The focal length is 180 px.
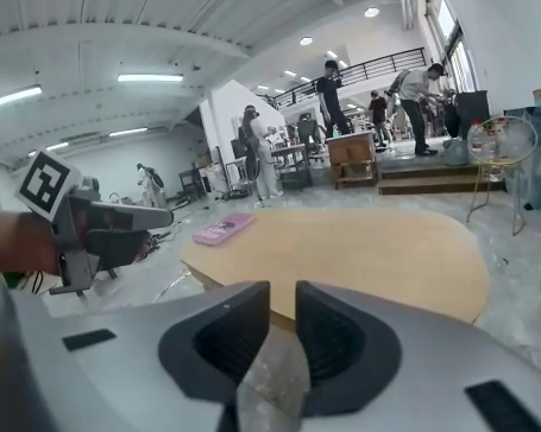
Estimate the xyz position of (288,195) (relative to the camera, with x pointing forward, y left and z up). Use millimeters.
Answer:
(2954, -299, 346)

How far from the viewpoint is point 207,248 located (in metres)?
0.645

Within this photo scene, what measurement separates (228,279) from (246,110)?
9.088 feet

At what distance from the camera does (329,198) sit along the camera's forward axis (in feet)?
7.481

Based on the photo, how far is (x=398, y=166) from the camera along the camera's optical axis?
207.8 cm

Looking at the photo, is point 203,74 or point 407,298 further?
point 203,74

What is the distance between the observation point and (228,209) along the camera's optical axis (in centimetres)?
301.2

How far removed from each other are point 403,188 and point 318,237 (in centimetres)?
182.3

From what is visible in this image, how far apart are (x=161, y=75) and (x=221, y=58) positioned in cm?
126.4

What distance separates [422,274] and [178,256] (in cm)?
190.8

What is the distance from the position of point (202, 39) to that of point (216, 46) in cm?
28.4

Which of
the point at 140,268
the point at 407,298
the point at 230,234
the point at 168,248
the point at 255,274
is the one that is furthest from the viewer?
the point at 168,248

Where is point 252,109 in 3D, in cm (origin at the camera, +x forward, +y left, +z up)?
(250.7, 30.2, 167.0)

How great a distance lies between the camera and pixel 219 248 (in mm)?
624

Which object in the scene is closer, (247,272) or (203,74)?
(247,272)

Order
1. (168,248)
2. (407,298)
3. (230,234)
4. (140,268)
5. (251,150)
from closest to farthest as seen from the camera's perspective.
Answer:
(407,298)
(230,234)
(140,268)
(168,248)
(251,150)

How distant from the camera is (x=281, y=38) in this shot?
214.2 cm

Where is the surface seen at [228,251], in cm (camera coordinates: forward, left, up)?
(59.5, 13.9, -11.9)

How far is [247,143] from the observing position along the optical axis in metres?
2.628

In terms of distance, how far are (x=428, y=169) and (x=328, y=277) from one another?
7.602 ft

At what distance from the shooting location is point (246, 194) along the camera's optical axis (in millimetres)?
3760

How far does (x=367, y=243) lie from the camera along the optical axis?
422mm

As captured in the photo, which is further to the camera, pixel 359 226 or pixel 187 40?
pixel 187 40
